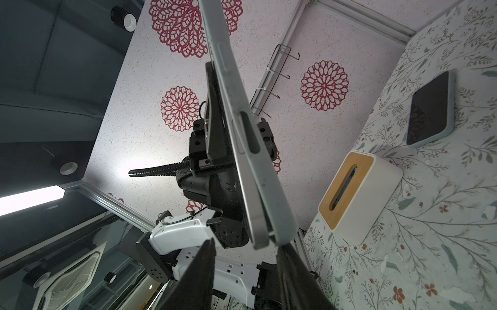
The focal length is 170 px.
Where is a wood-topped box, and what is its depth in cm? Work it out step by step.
Position in the image: (358, 193)
Edges: (335, 234), (379, 157)
Apparent span = √((379 − 335)² + (234 − 157)²) = 89 px
Actual span ≈ 17.4 cm
Distance from the camera = focal length × actual span ÷ apparent span = 170 × 17.4 ÷ 89 = 33.2 cm
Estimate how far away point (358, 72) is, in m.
0.637
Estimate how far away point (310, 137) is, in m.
0.670
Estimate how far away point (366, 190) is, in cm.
35.1
